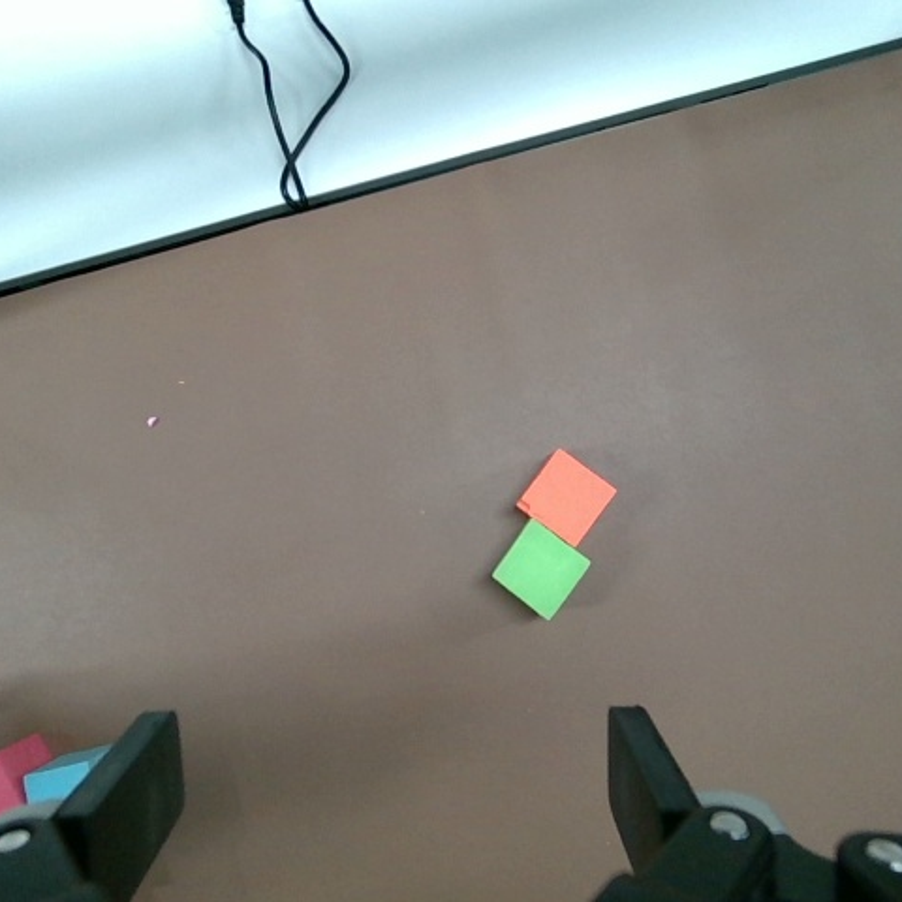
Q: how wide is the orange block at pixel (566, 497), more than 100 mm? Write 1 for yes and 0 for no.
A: 0
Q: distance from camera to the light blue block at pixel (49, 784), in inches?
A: about 23.4 in
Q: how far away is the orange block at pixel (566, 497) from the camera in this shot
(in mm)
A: about 594 mm
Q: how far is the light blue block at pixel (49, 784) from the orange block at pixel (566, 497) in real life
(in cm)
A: about 48.6 cm
